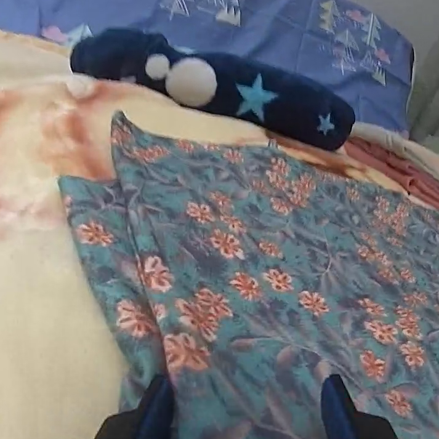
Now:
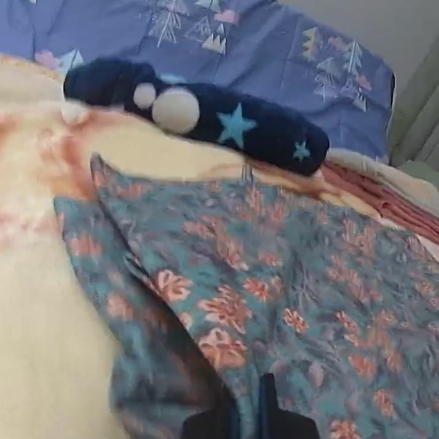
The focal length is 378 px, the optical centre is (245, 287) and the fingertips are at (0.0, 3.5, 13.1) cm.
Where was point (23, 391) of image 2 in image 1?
[17, 398]
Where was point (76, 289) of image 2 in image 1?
[79, 281]
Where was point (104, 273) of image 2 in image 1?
[118, 268]
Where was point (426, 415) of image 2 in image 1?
out of view
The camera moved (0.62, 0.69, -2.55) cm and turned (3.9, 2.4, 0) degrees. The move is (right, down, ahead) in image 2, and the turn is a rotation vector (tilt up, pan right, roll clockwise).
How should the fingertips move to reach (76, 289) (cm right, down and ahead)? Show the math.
Same point in image 1: (79, 281)
Lens distortion: large, but it mostly cancels out here
Without the rotation = (79, 281) rotated by (-3.9, -2.4, 0) degrees = (60, 307)
Parallax in y = 307 - 289 = 18 px
Pixels from centre = 307 - 287 = 20 px
Depth = (focal length · move down - pixels from centre · move ahead) / parallax = (378 · 0.69 - 20 · (-2.55)) / 18 = (260.82 - (-51)) / 18 = 311.82 / 18 = 17.3 cm
Right of the camera ≈ -8.3 cm
Down from the camera ≈ 0.1 cm
Offset = (right, down, depth) - fingertips = (-8.3, 0.1, 17.3) - (0.0, 3.5, 13.1) = (-8.3, -3.4, 4.2) cm
Between the fingers? no
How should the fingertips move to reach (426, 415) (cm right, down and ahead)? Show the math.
Same point in image 1: out of view, so can't triangulate
Depth ≈ 22.2 cm
Right of the camera ≈ 12.2 cm
Down from the camera ≈ 8.6 cm
Offset = (right, down, depth) - fingertips = (12.2, 8.6, 22.2) - (0.0, 3.5, 13.1) = (12.2, 5.1, 9.1) cm
Between the fingers? no
